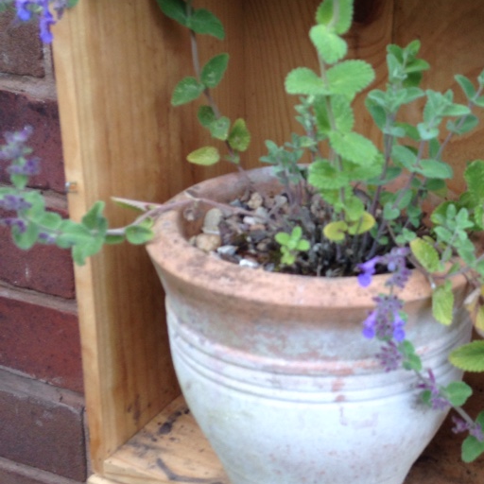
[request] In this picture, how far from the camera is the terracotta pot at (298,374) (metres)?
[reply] 0.863 m
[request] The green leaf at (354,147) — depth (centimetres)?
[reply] 82.4 cm
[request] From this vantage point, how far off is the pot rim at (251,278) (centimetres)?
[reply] 85.4 cm
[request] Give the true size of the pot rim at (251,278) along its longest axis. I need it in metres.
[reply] 0.210 m
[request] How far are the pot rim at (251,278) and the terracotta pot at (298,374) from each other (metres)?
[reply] 0.073 m
